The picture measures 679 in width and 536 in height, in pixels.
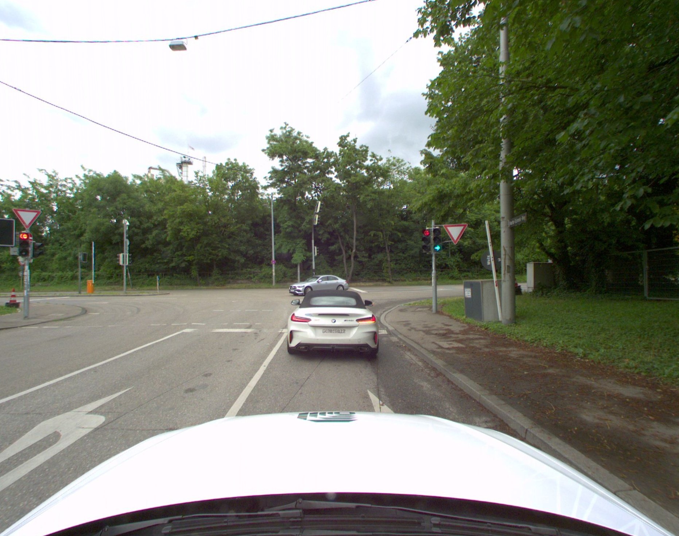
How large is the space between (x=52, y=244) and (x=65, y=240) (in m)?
2.68

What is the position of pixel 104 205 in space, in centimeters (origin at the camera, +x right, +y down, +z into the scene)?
(-2441, -641, 3554)

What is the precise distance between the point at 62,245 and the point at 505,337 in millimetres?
49858

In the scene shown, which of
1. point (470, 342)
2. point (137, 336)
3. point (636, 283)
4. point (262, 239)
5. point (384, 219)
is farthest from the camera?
point (262, 239)

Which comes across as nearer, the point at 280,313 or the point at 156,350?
the point at 156,350

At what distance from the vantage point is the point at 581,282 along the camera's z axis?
55.6 ft

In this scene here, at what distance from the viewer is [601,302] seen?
12415 millimetres

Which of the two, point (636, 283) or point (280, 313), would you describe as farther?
point (636, 283)

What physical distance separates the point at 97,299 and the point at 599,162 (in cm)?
2868

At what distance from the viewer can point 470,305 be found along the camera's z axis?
1141 cm

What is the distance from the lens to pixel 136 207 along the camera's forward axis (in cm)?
3659

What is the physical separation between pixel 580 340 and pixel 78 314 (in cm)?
1779

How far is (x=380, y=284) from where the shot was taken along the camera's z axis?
38.5 m

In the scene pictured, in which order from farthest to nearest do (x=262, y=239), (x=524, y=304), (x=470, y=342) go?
(x=262, y=239), (x=524, y=304), (x=470, y=342)

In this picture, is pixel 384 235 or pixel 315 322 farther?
pixel 384 235

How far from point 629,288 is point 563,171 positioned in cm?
1589

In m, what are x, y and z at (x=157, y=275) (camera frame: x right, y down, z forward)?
(-20.76, 0.82, 38.91)

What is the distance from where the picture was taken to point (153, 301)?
2213 centimetres

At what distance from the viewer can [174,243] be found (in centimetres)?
3718

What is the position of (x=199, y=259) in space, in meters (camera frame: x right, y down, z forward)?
(-14.88, -0.87, 36.59)

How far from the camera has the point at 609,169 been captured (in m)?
6.19

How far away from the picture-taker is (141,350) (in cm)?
735

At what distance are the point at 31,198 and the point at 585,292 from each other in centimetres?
5735
